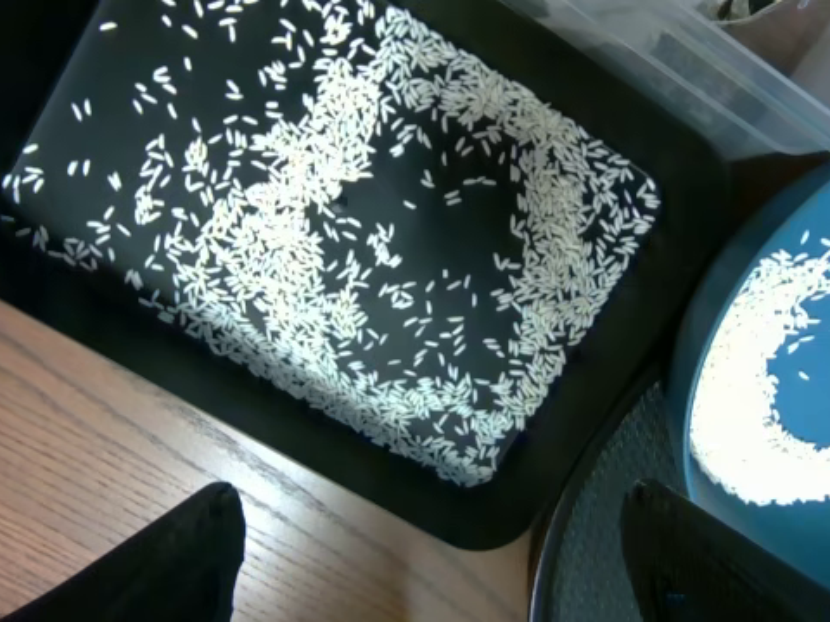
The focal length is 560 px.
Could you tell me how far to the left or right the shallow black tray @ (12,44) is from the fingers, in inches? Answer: The arm's lateral step to align the jaws with the shallow black tray @ (12,44) is 6 in to the left.
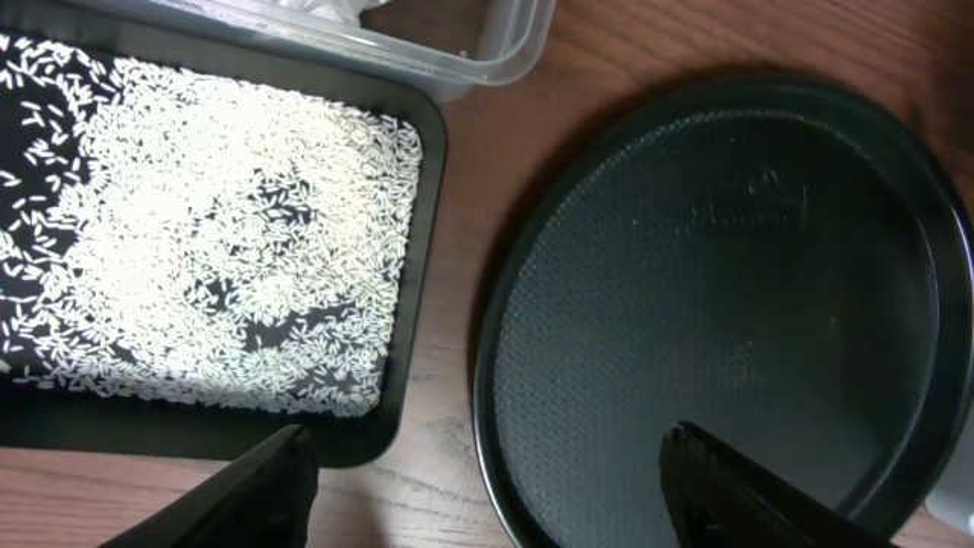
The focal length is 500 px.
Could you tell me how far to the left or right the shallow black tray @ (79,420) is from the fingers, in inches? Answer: The arm's lateral step to align the jaws with the shallow black tray @ (79,420) is 8 in to the left.
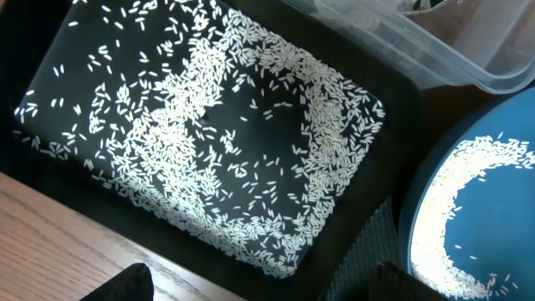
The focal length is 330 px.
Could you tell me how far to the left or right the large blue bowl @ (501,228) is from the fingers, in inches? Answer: The arm's lateral step to align the jaws with the large blue bowl @ (501,228) is 8 in to the right.
